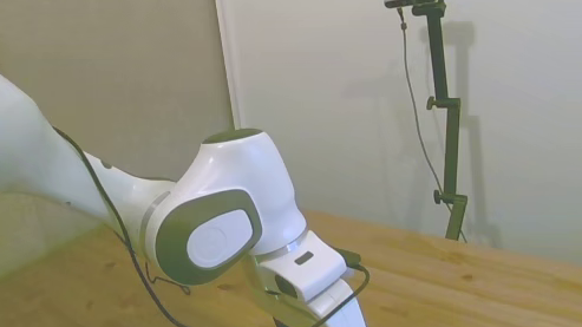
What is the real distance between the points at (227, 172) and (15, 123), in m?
0.196
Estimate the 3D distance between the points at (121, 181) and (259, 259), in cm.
17.8
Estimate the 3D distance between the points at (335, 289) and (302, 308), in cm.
5.9
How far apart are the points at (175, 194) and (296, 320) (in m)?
0.214
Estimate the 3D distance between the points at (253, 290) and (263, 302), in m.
0.023
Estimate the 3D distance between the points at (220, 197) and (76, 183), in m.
0.161
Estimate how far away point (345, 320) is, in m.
0.470
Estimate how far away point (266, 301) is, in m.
0.592
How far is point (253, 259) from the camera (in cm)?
50.6
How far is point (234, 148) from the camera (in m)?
0.476
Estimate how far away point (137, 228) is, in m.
0.486
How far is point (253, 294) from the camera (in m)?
0.621
